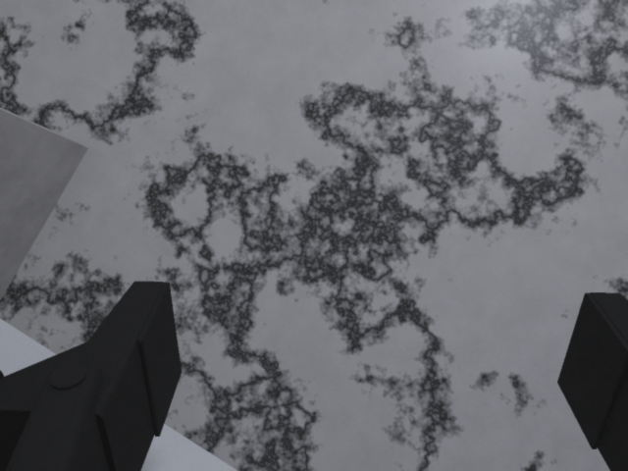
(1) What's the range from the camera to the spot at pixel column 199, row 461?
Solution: 0.134 m
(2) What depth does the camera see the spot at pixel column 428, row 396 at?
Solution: 0.815 m
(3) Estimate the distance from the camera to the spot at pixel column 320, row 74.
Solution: 0.863 m
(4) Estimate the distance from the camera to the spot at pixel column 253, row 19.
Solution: 0.880 m
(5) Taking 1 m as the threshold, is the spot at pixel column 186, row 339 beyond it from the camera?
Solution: No
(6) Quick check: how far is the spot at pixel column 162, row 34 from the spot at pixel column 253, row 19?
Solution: 0.155 m
